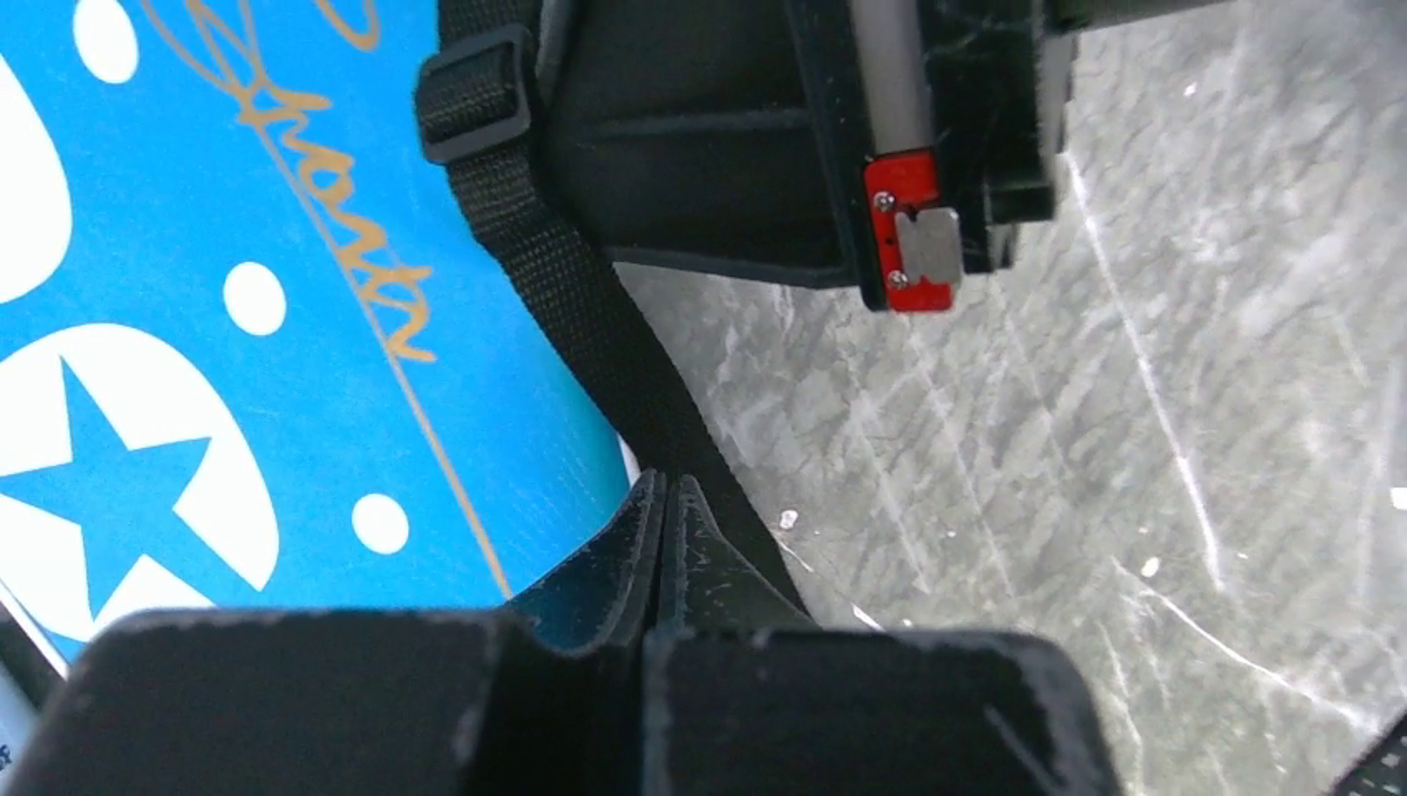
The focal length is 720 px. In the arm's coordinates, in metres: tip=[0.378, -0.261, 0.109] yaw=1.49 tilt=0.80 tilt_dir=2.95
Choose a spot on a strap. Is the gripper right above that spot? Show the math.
Strap: at (477, 98)
Going straight down, the gripper lands at: (654, 429)
Error right in the image: about -0.034 m
Error up in the image: about 0.069 m
Image right, in the arm's axes = (cos(yaw), sin(yaw)) = (cos(1.49), sin(1.49)) = (0.081, 0.997)
Image up, in the arm's axes = (-sin(yaw), cos(yaw)) = (-0.997, 0.081)
Move = error right * image right + error up * image up = -0.034 * (0.081, 0.997) + 0.069 * (-0.997, 0.081) = (-0.072, -0.028) m
Goal = tip + move = (0.378, -0.261) + (-0.072, -0.028) = (0.306, -0.289) m
Length of the move = sqrt((-0.072)^2 + (-0.028)^2) = 0.077 m
Lined up (within 0.02 m)? 0.077 >= 0.02, so no
